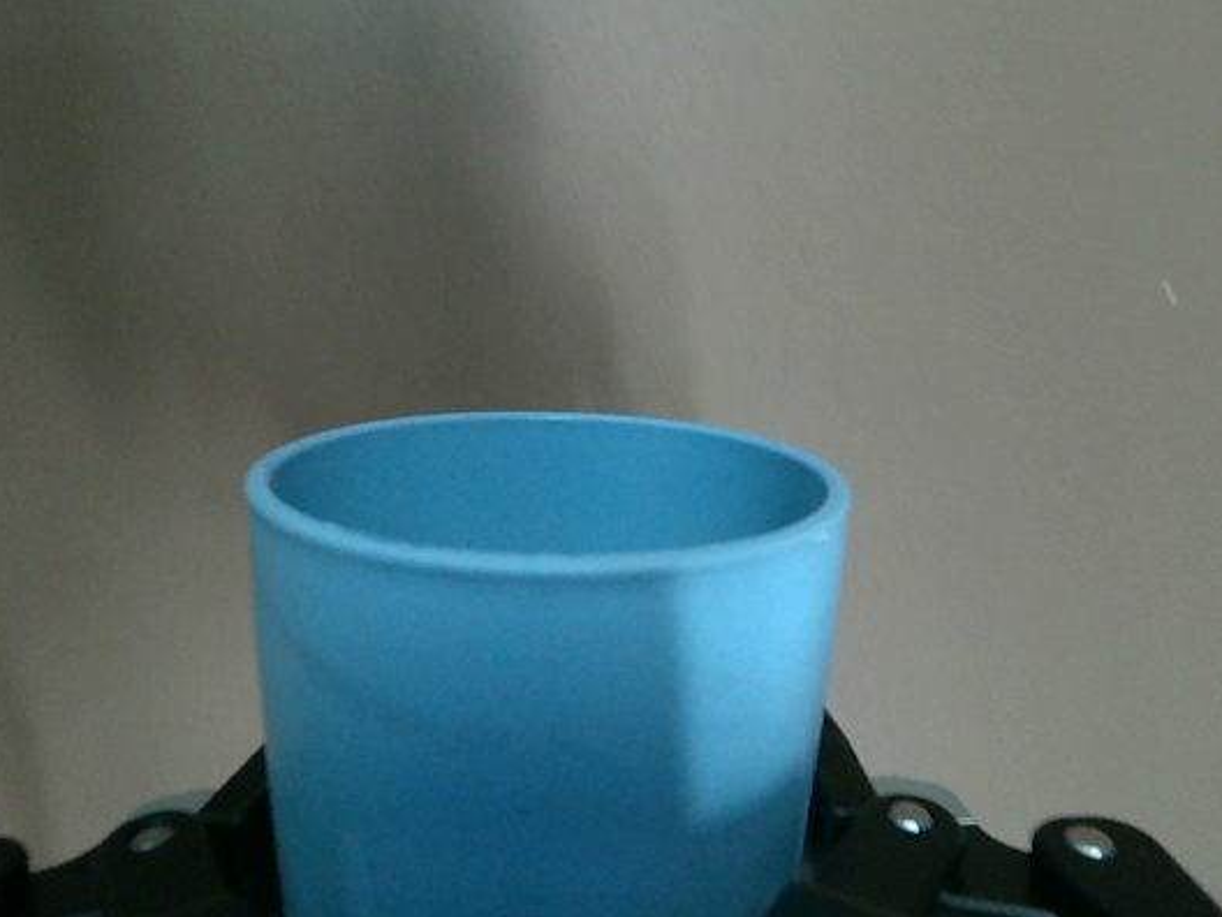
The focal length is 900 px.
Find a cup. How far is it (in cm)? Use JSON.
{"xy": [549, 628], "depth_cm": 9.1}
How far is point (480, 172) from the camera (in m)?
0.221
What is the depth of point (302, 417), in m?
0.218
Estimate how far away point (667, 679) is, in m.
0.096
